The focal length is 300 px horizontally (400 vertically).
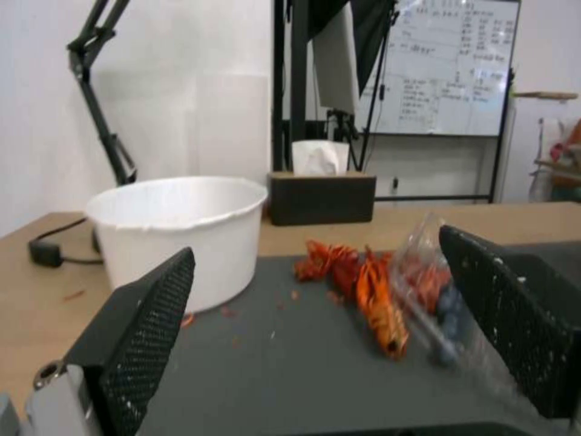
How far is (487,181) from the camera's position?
3.014 metres

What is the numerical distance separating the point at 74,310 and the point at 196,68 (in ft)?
1.433

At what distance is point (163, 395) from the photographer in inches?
9.82

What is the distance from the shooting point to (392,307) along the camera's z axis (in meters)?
0.303

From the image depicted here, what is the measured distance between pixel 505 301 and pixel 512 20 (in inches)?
128.71

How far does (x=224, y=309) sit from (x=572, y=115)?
3.643 metres

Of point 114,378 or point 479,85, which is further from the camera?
point 479,85

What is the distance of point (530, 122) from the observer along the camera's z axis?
8.827 ft

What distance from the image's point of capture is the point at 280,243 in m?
0.540

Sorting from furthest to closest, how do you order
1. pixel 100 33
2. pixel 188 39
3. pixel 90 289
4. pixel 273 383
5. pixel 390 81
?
pixel 390 81 → pixel 188 39 → pixel 100 33 → pixel 90 289 → pixel 273 383

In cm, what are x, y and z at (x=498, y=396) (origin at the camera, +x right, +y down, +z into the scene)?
(17.9, 11.2, 24.8)

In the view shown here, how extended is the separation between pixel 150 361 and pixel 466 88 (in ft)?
10.053

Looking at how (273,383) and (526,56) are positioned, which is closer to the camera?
(273,383)

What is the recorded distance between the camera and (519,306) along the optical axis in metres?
0.078

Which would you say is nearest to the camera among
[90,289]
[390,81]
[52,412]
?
[52,412]

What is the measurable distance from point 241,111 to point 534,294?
607 millimetres

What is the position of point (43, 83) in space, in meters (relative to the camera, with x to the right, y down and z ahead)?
(-0.499, -0.211, 0.596)

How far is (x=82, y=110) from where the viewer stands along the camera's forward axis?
62.0 cm

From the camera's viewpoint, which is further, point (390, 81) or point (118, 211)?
point (390, 81)

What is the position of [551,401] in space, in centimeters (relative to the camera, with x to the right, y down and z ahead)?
(6.3, 3.2, 7.0)

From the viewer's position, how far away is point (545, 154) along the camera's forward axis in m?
2.038

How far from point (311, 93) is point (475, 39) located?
142.6 centimetres

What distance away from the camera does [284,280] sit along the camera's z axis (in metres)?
0.421
